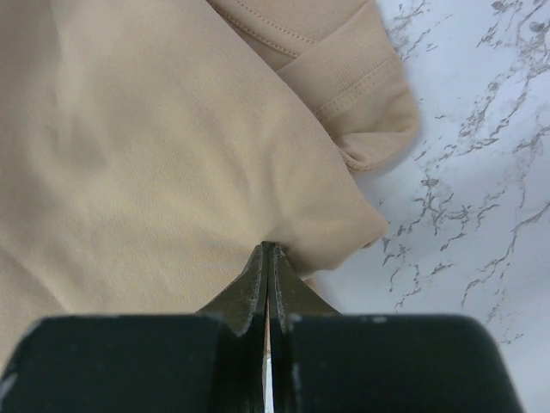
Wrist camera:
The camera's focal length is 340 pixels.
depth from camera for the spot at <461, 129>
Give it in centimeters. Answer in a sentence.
In camera coordinates, the spot at <461, 129> has a depth of 14.4 cm.
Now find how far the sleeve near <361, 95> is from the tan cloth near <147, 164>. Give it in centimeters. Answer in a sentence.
The actual distance between the tan cloth near <147, 164> and the sleeve near <361, 95> is close to 9.8 cm.
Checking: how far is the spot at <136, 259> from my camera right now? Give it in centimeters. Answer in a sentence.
The distance from the camera to the spot at <136, 259> is 16.1 cm.
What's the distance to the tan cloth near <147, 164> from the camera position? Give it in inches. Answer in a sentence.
Looking through the camera, the tan cloth near <147, 164> is about 5.9 in away.
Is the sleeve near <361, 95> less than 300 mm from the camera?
yes
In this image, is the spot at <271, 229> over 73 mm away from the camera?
yes
